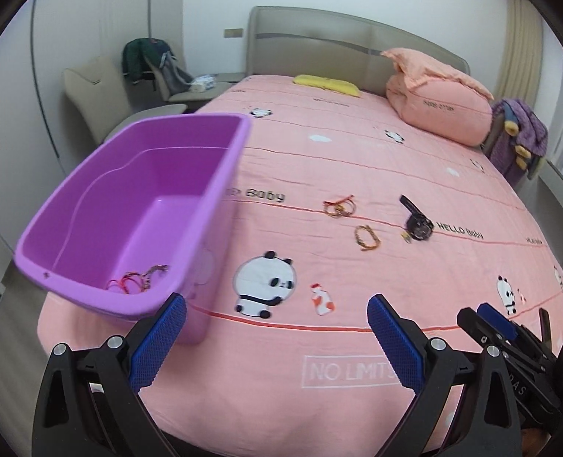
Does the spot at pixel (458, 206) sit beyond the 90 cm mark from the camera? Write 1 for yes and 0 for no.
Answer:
0
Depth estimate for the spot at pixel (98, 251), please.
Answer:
28.3 cm
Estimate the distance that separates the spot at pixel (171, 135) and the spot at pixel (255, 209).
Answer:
22.9 cm
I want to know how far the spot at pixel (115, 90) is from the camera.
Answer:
82.5 cm
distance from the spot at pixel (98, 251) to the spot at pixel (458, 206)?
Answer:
91.2 cm
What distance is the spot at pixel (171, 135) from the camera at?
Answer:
37.5 cm
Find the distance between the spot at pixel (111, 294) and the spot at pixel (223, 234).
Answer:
21.0 cm
